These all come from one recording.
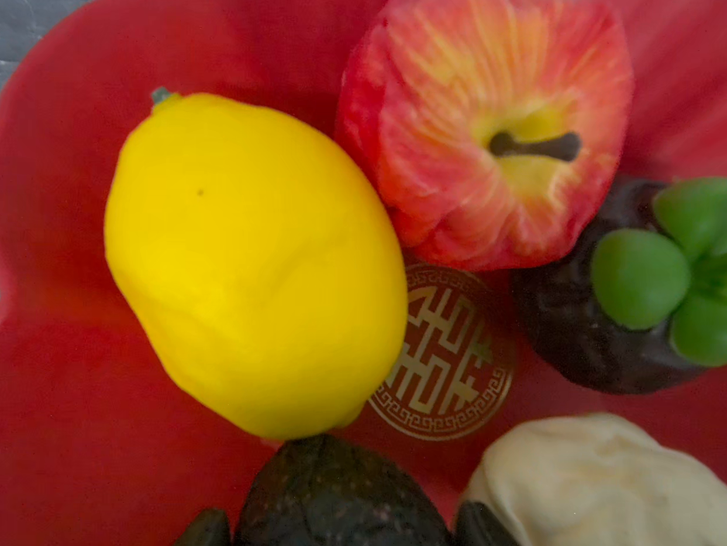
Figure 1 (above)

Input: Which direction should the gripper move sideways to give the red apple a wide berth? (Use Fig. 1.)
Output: Left.
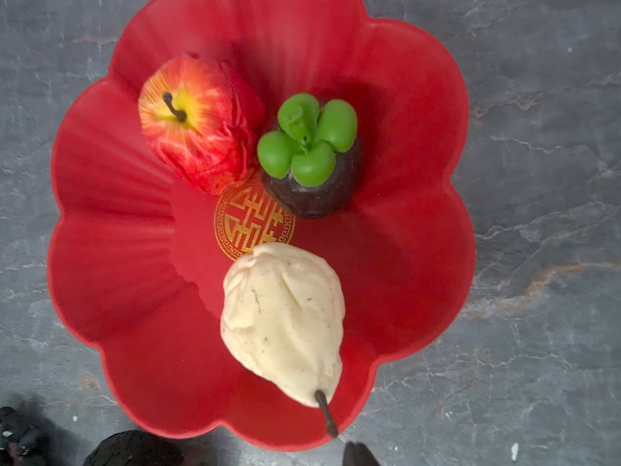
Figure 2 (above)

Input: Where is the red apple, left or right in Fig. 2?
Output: Left.
